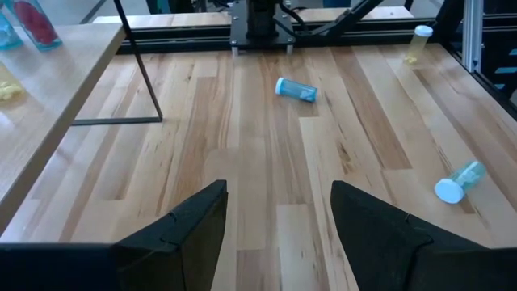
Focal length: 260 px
How far away is the blue bottle at pixel x=300, y=91 from the hand's fingertips, in centimeters? 32.3 centimeters
gripper pushed 20 centimeters where it points... still short of the white cap at pixel x=449, y=191? (Y/N) N
Estimate how far the white cap at pixel x=449, y=191 sits to the left or right of the gripper tips. Use centimeters. 19.8 centimeters to the right
